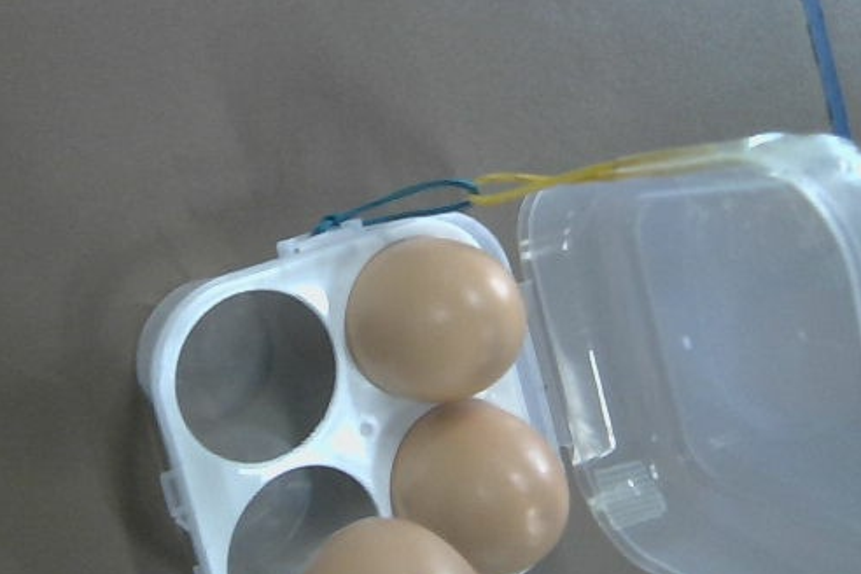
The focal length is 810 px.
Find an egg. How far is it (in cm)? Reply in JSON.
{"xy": [434, 321], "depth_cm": 20.0}
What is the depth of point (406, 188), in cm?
26.2
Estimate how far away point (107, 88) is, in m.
0.23
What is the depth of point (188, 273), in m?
0.23
